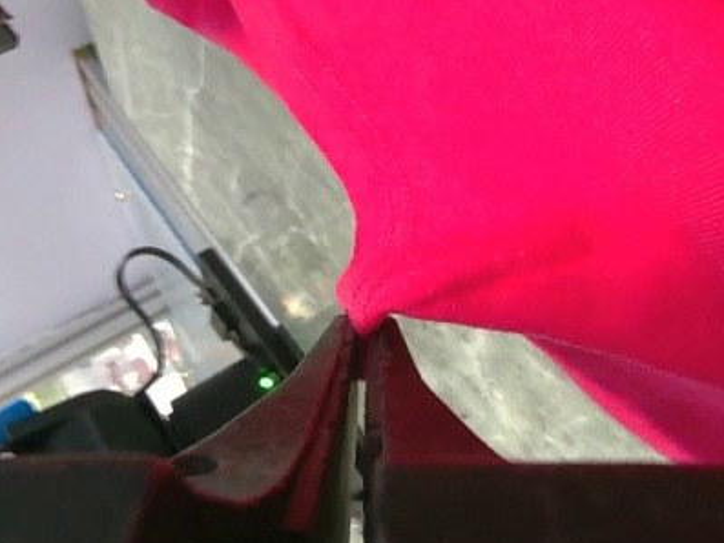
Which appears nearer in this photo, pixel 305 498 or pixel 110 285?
pixel 305 498

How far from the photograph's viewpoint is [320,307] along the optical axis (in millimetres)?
329

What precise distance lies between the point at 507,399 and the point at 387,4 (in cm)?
12.5

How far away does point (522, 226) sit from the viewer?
124 mm

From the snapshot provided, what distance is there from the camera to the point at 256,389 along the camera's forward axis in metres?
0.41

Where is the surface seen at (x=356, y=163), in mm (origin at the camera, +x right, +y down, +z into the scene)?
(-1, -25, 162)

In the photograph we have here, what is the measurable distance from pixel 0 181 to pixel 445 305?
527mm

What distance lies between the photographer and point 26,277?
0.65 meters

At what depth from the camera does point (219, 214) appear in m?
0.40

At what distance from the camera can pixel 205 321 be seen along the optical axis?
1.833 feet

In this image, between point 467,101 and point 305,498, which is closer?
point 305,498

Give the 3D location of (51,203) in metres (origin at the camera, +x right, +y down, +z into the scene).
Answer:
(-0.260, -0.058, 0.609)

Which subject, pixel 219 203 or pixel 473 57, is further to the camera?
pixel 219 203

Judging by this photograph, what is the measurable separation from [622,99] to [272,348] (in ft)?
1.12

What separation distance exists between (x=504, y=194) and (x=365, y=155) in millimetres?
42

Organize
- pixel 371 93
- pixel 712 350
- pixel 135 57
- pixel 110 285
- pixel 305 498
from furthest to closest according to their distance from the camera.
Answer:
pixel 110 285 > pixel 135 57 > pixel 371 93 > pixel 712 350 > pixel 305 498

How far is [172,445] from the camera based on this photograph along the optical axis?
0.40 m

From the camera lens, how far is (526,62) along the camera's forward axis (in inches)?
4.31

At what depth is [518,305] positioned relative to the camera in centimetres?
11.9

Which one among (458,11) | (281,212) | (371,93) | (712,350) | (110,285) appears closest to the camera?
(712,350)

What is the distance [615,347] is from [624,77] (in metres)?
0.04

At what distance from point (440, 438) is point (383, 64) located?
0.282 feet

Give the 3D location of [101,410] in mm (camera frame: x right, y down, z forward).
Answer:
(-137, 73, 386)
